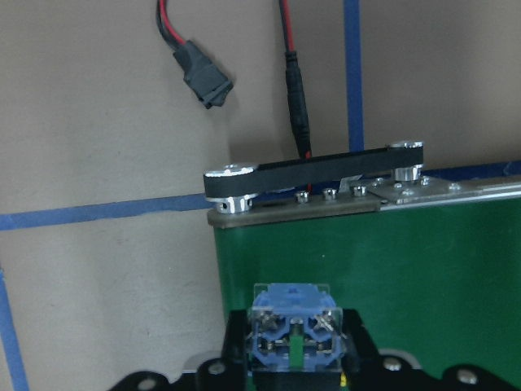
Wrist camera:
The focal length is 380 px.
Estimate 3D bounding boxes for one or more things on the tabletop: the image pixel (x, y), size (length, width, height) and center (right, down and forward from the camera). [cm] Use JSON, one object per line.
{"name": "black cable connector", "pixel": [209, 84], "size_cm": [3.8, 2.0, 1.6], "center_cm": [-3.5, -7.0, 22.3]}

